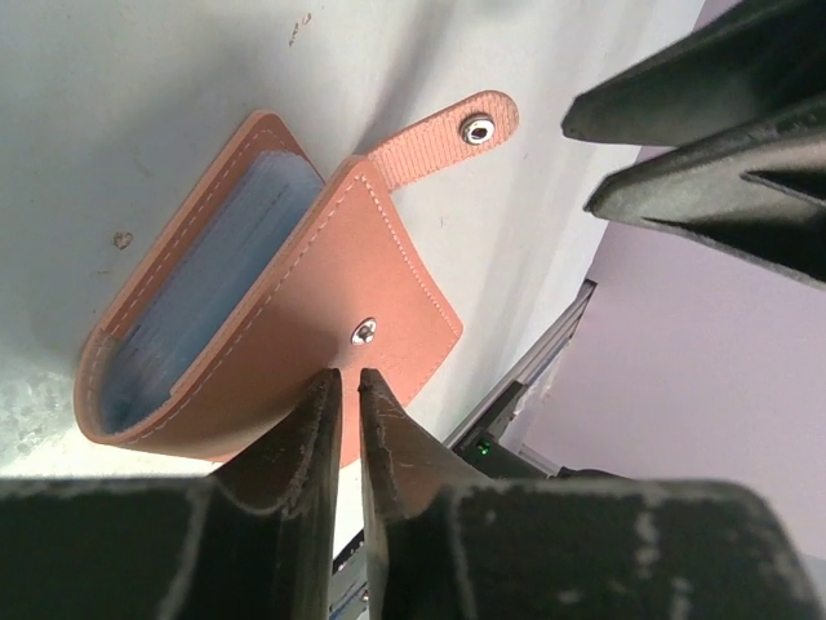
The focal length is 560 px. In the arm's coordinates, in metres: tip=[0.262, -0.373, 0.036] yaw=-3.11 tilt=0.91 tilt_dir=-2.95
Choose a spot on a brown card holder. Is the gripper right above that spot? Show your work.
Brown card holder: at (343, 309)
Going straight down, the gripper lands at: (270, 331)
Gap right in the picture ≈ -0.001 m
Gap up in the picture ≈ 0.026 m
Picture right, in the arm's axes = (cos(yaw), sin(yaw)) = (cos(-3.11), sin(-3.11)) = (-1.000, -0.032)
Picture up, in the arm's axes = (-sin(yaw), cos(yaw)) = (0.032, -1.000)
Move = gap right · picture right + gap up · picture up = -0.001 · (-1.000, -0.032) + 0.026 · (0.032, -1.000) = (0.002, -0.026) m
New position = tip + move = (0.262, -0.373) + (0.002, -0.026) = (0.264, -0.399) m
Length of the move = √(0.002² + (-0.026)²) = 0.026 m
Lined up (within 0.02 m)? 0.026 ≥ 0.02, so no
